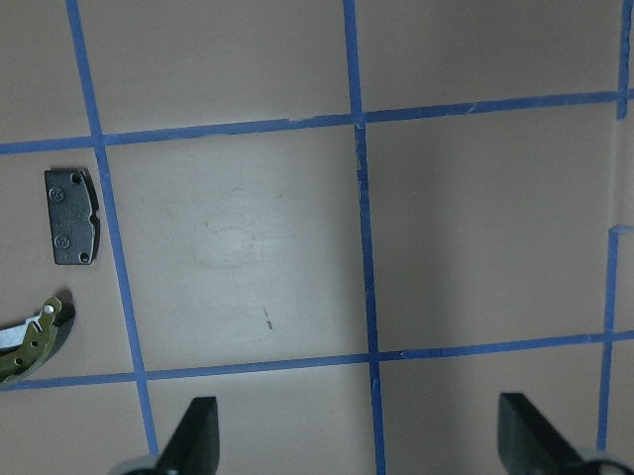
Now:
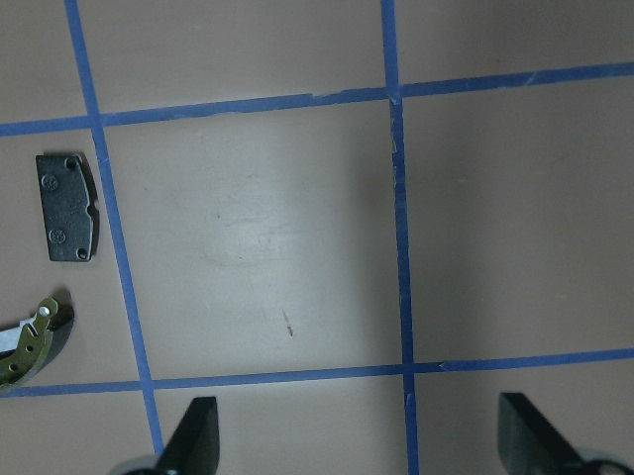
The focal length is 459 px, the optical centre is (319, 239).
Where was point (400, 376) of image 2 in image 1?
[367, 364]
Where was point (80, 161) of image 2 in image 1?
[84, 176]
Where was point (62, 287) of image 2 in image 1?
[65, 288]
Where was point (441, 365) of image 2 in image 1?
[401, 354]
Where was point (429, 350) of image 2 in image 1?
[391, 340]
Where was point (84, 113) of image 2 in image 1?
[88, 134]
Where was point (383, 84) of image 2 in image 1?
[349, 111]
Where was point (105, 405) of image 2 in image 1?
[102, 395]
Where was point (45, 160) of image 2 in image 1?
[52, 175]
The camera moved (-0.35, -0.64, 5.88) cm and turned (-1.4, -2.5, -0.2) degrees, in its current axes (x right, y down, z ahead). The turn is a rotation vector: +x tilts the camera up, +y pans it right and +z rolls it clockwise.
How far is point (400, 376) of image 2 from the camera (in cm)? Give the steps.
Same point in image 1: (367, 364)
Lens distortion: small
With the camera's turn undone = (367, 364) rotated by (1.4, 2.5, 0.2) degrees = (387, 353)
Parallax in y = 353 - 376 = -23 px
Pixels from centre = 353 - 239 = 114 px
Depth = (focal length * move down - pixels from centre * move ahead) / parallax = (459 * (-0.64) - 114 * 5.88) / (-23) = (-293.76 - 670.32) / (-23) = -964.08 / (-23) = 41.9 cm
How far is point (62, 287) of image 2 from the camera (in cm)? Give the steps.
Same point in image 1: (65, 288)
Lens distortion: small
With the camera's turn undone = (65, 288) rotated by (1.4, 2.5, 0.2) degrees = (91, 275)
Parallax in x = 91 - 62 = 29 px
Pixels from centre = 91 - 319 = -228 px
Depth = (focal length * move right - pixels from centre * move ahead) / parallax = (459 * (-0.35) - (-228) * 5.88) / 29 = (-160.65 - (-1340.64)) / 29 = 1179.99 / 29 = 40.7 cm
